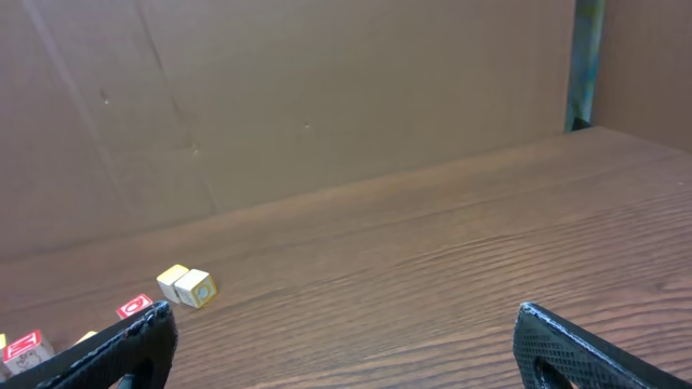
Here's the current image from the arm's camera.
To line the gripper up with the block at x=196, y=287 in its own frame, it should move 6.6 in to the left and 7.5 in down.
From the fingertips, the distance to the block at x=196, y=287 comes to 13.8 in.
